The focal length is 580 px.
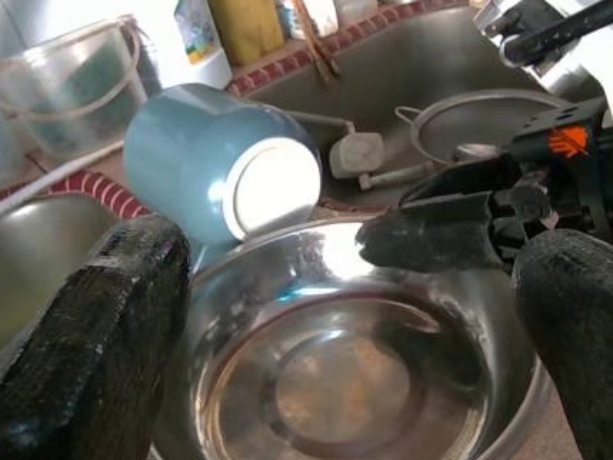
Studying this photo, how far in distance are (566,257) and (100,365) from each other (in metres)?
0.068

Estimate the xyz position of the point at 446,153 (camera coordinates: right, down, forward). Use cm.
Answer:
(15.0, -8.2, 61.4)

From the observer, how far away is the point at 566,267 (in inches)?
3.41

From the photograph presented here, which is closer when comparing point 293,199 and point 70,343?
point 70,343

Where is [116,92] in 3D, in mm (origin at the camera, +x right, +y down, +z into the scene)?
(-153, -111, 459)

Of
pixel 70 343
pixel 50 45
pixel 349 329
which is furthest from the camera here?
pixel 50 45

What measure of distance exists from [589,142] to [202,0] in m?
0.426

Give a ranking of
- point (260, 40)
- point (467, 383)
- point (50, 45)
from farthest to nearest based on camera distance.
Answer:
point (260, 40) → point (50, 45) → point (467, 383)

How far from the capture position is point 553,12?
0.169 metres

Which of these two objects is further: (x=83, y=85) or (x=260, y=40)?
(x=260, y=40)

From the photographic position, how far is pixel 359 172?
632mm

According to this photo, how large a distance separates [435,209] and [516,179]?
3.2 cm

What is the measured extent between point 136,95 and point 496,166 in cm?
34.9

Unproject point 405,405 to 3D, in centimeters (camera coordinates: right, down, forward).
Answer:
(3.6, 6.3, 21.2)

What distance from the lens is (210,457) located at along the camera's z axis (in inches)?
8.21

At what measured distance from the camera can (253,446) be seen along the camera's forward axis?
0.215 metres

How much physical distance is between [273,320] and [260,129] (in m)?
0.093

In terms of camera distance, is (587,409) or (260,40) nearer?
(587,409)

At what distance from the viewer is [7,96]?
0.438m

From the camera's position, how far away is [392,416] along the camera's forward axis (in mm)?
211

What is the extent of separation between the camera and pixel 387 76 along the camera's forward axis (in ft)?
2.197

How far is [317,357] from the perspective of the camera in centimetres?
23.6

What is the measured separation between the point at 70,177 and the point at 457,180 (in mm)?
351
